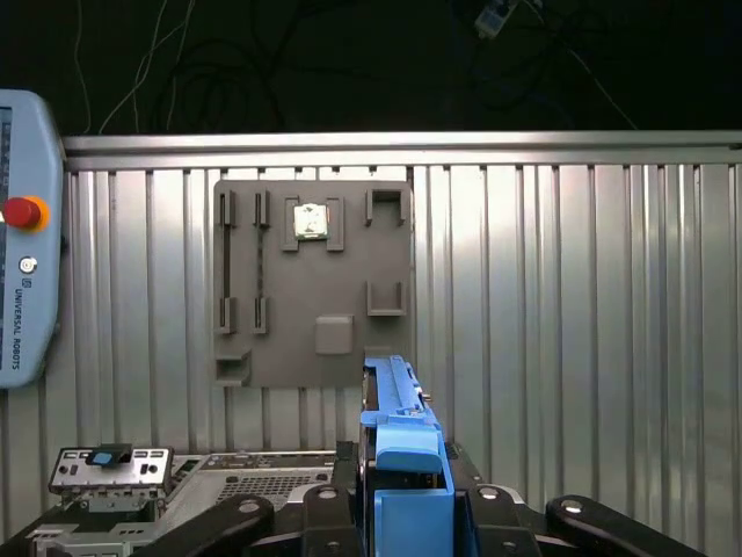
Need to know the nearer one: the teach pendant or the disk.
The disk, by the look of it.
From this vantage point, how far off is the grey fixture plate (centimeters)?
I'd say 48.4 cm.
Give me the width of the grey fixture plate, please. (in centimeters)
Something like 20.7 cm.
